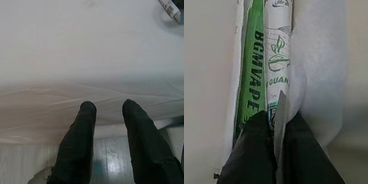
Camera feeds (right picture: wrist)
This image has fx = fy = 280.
The distance from the camera to the crumpled wrapper @ (261, 43) is 11.3 cm.
Comparing how far the spot at (214, 114) and the spot at (253, 173) are from the camera, the farther is the spot at (214, 114).
Between the spot at (345, 135) and the spot at (213, 107), the distance is 4.6 cm.
Between the spot at (253, 151) and the spot at (342, 56), the one closer to the camera is the spot at (253, 151).
In camera coordinates, the spot at (345, 135) has a depth of 9.2 cm.
distance from the spot at (342, 56) to the crumpled wrapper @ (261, 43) is roughly 3.4 cm
The camera depth at the spot at (226, 34) is 10.9 cm.
